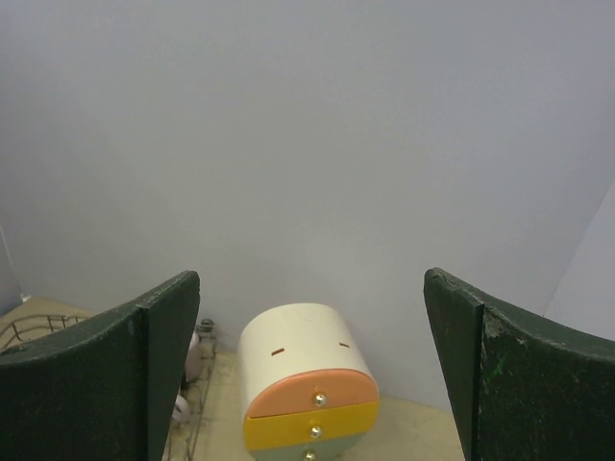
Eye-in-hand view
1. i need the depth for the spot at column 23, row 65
70.4 cm.
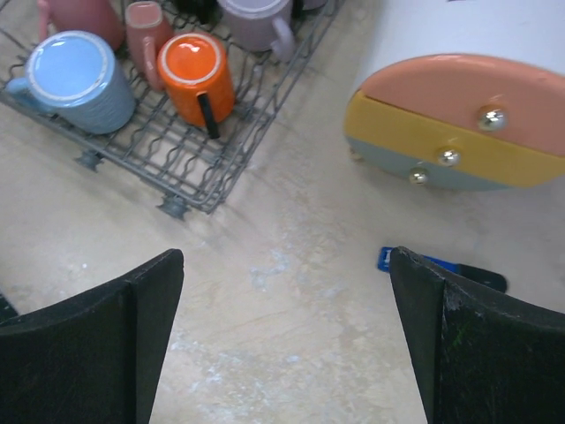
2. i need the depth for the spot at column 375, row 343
44.8 cm.
